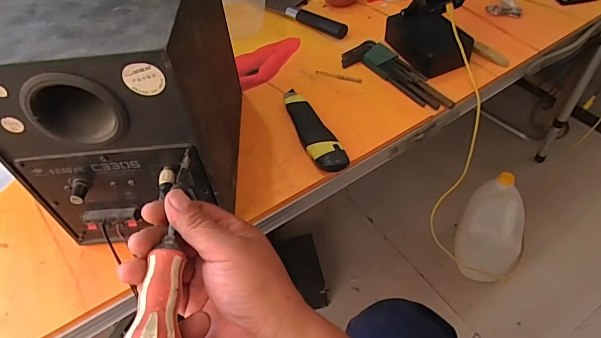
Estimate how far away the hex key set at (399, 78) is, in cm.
55.9
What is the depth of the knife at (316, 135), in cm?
50.9
